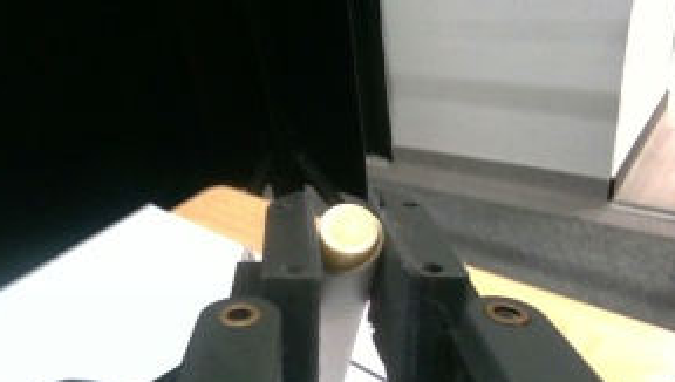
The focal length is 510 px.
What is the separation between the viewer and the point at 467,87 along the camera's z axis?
1676 millimetres

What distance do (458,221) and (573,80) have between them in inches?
20.06

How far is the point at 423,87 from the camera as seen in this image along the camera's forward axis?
177.0 centimetres

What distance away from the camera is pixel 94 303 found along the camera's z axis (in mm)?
444

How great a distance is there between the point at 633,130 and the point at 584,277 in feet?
2.039

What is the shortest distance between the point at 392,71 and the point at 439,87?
178mm

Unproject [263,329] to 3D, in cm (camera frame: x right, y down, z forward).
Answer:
(-1.0, 1.8, 6.5)

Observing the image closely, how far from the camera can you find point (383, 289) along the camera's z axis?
9.2cm

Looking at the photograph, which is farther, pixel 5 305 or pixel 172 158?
pixel 172 158

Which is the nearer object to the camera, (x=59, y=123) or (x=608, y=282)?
(x=59, y=123)

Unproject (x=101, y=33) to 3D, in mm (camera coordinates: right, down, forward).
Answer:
(-516, -345, 1084)

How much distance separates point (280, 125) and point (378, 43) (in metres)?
0.488

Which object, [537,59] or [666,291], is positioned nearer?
[666,291]

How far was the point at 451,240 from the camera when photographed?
1541 millimetres

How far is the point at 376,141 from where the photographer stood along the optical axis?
6.378 ft

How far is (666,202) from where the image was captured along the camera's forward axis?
1535mm

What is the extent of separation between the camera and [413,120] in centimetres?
185.3

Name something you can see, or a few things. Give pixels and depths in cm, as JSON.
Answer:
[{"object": "white stick", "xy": [341, 312], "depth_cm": 10.6}]
